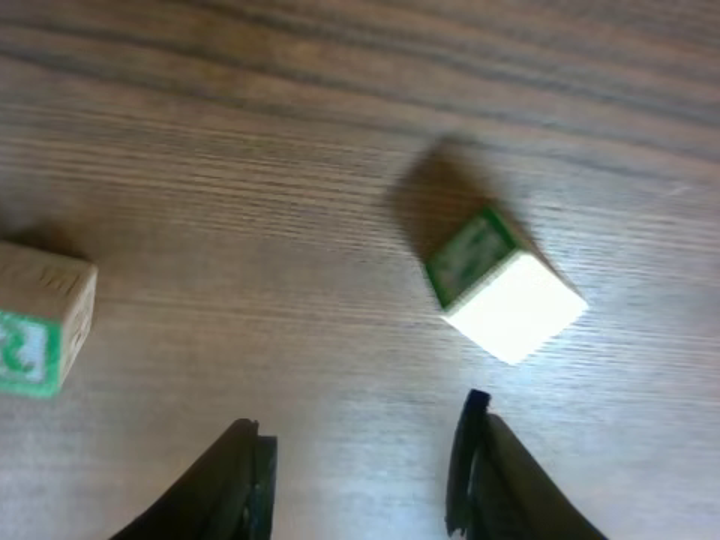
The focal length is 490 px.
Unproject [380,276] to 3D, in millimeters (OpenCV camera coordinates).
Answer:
(7, 2, 167)

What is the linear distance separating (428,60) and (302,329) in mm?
97

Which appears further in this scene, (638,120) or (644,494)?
(644,494)

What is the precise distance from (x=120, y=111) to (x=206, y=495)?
0.106 m

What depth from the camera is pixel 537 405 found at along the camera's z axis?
0.216m

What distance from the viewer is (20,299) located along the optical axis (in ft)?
0.415

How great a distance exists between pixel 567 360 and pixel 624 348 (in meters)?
0.023

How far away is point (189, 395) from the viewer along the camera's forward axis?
18.6 centimetres

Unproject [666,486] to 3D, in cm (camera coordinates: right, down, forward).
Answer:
(16.4, 11.6, 26.8)

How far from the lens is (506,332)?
0.144 meters

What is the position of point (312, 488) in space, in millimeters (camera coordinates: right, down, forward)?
(-23, 104, 230)

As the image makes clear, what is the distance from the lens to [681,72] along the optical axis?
141 mm

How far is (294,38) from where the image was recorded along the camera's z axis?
0.401ft

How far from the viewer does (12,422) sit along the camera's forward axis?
0.600ft

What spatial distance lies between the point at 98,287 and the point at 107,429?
7.2cm

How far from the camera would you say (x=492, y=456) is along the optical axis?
74 millimetres

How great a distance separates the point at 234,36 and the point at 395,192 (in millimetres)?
62

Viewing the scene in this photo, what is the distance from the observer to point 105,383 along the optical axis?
0.177 m

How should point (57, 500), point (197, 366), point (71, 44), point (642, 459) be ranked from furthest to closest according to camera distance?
point (642, 459) → point (57, 500) → point (197, 366) → point (71, 44)

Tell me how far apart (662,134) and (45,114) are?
0.580 ft

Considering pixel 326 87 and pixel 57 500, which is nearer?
pixel 326 87

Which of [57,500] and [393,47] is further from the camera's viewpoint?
[57,500]

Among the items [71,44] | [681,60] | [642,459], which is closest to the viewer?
[71,44]
